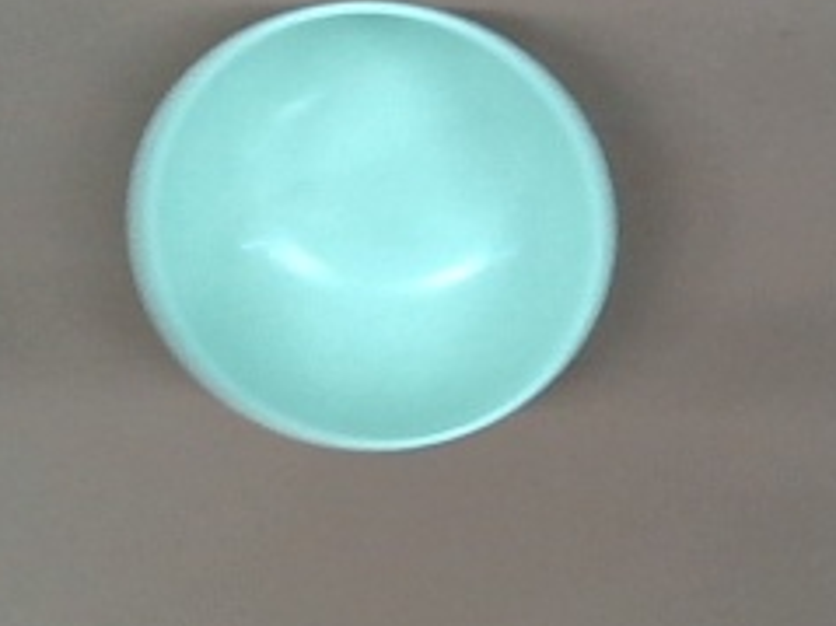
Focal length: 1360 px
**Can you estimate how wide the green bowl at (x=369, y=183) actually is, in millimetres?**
I'd estimate 138 mm.

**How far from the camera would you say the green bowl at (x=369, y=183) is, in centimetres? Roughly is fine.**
About 43 cm from the camera.

